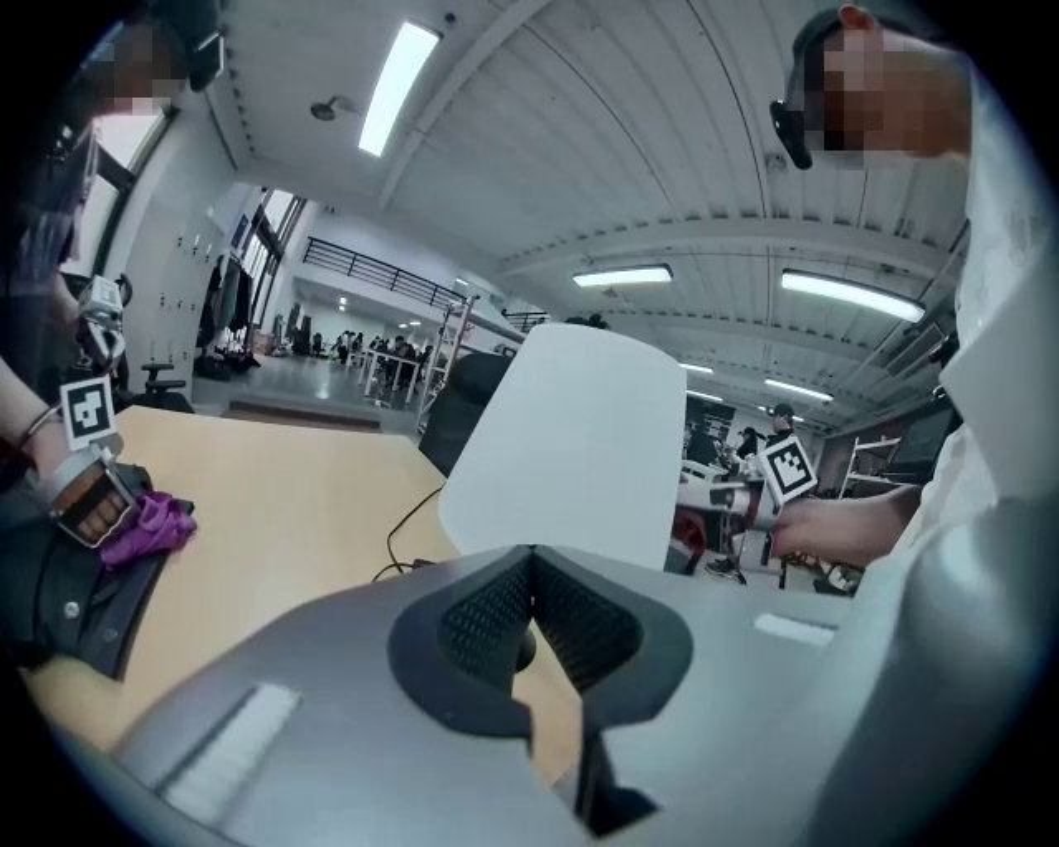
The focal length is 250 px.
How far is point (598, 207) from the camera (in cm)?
185.0
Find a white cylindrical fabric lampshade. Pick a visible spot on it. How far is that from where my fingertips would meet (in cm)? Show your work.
Where the fingertips would meet: pixel (545, 537), depth ≈ 11.0 cm
White cylindrical fabric lampshade: pixel (571, 454), depth ≈ 16.0 cm
Forward = object depth - fingertip depth = 16.0 - 11.0 = 5.0 cm
Right of the fingertips ≈ 2.0 cm
Down from the fingertips ≈ -3.3 cm
Distance = √(forward² + right² + down²) = √(5.0² + 2.0² + (-3.3)²) = 6.3 cm
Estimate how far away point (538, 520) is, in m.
0.15
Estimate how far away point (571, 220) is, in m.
2.17
